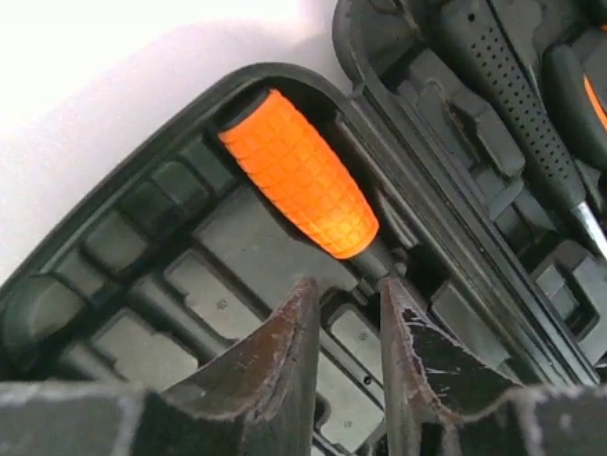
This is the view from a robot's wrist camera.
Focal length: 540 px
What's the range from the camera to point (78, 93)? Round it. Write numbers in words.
Eighteen centimetres
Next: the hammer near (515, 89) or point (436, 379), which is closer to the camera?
Point (436, 379)
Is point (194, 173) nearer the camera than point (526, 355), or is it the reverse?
Point (194, 173)
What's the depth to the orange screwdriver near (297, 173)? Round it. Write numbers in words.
Eighteen centimetres
